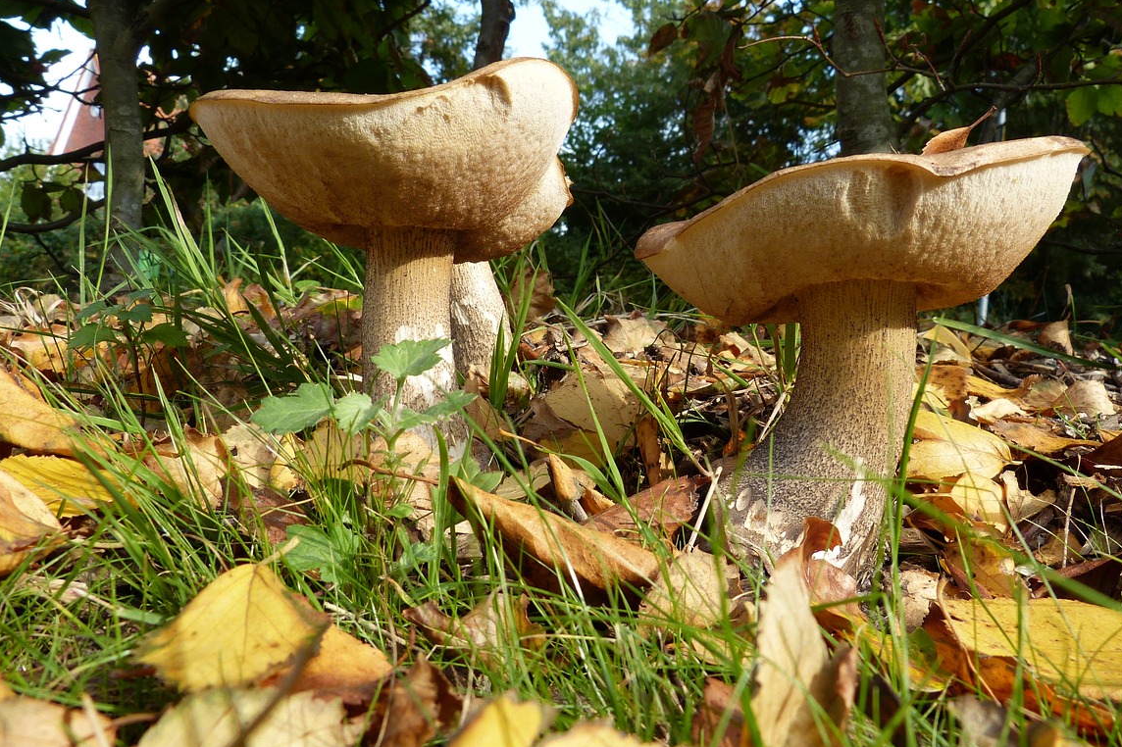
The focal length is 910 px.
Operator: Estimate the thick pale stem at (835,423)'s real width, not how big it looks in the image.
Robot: 3.8 centimeters
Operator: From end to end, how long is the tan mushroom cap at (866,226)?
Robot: 11.9 centimeters
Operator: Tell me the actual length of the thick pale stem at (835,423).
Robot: 9.4 centimeters
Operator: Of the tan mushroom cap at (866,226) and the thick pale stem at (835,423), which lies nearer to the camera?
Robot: the tan mushroom cap
